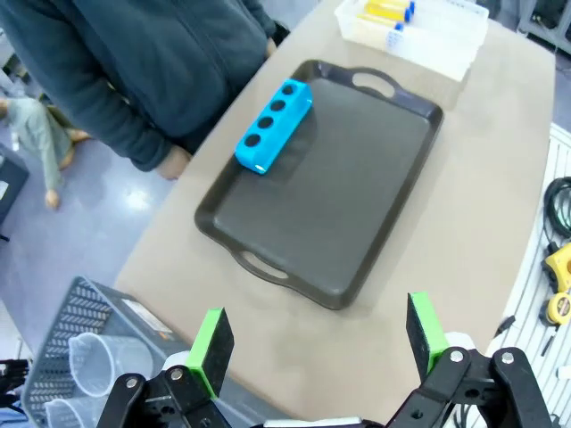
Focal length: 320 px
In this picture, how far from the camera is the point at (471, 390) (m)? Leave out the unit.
0.079
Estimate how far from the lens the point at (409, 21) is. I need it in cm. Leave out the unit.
60.8
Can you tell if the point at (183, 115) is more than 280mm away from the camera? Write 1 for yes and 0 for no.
1
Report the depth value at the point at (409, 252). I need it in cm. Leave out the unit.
46.4
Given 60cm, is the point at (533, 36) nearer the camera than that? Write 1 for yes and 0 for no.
0
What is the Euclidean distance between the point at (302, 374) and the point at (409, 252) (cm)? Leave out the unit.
24.1
